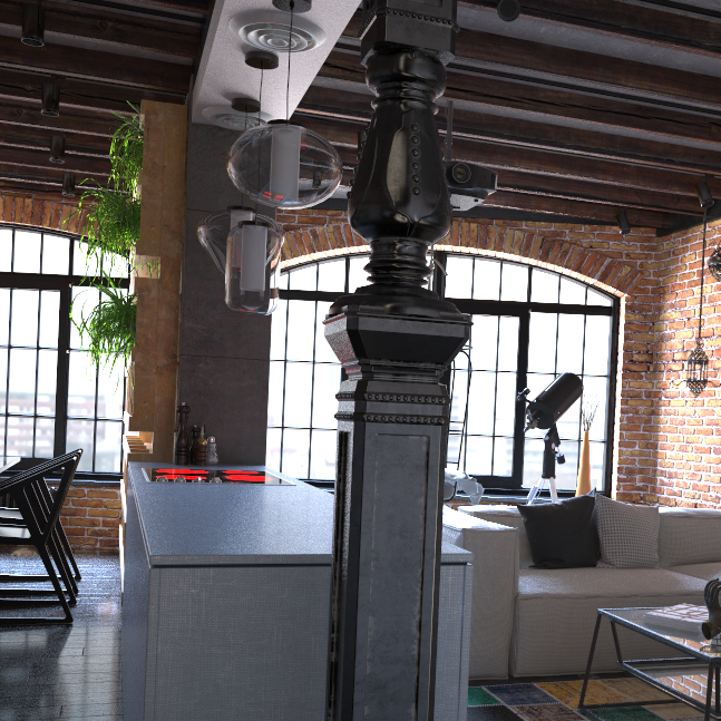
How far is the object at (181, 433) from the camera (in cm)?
444.3
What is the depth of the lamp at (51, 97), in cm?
490.2
